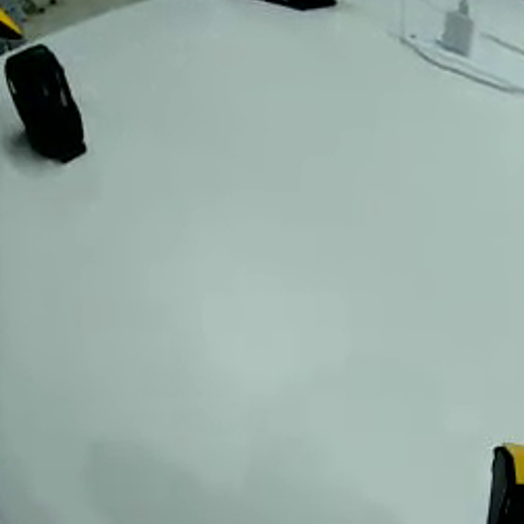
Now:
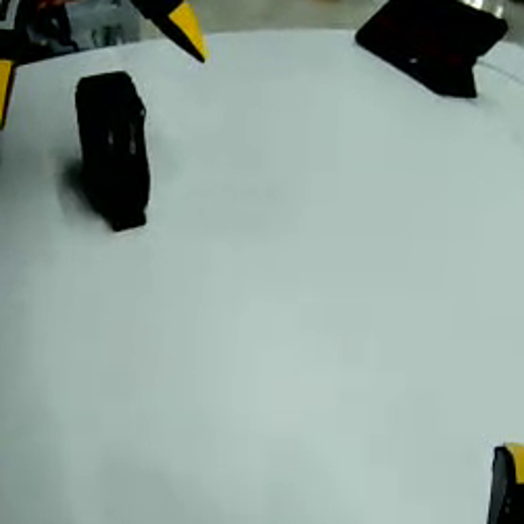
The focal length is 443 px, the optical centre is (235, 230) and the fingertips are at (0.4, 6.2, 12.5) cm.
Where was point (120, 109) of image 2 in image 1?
[46, 66]
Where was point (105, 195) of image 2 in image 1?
[47, 136]
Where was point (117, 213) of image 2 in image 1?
[60, 153]
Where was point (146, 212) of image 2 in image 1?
[85, 141]
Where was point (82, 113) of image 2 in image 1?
[13, 80]
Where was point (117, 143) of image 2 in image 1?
[51, 93]
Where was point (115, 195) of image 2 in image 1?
[56, 132]
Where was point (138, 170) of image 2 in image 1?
[70, 114]
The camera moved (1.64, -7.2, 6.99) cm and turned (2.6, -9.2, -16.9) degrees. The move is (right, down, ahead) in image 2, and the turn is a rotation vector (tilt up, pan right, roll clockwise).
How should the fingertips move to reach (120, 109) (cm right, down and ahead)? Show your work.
Match in image 1: (46, 66)
Lens distortion: too large to triangulate
Estimated depth ~ 28.9 cm
Right of the camera ~ -7.9 cm
Down from the camera ~ -8.3 cm
From the fingertips = (right, down, depth) - fingertips = (-7.9, -8.3, 28.9) - (0.4, 6.2, 12.5) = (-8.3, -14.5, 16.4) cm
Is that point where the fingertips would close? no
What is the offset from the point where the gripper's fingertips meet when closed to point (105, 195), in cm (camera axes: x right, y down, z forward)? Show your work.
Match in image 1: (47, 136)
Lens distortion: too large to triangulate
Estimated depth ~ 30.1 cm
Right of the camera ~ -9.1 cm
Down from the camera ~ -2.5 cm
From the fingertips = (right, down, depth) - fingertips = (-9.1, -2.5, 30.1) - (0.4, 6.2, 12.5) = (-9.5, -8.7, 17.6) cm
Is that point where the fingertips would close? no
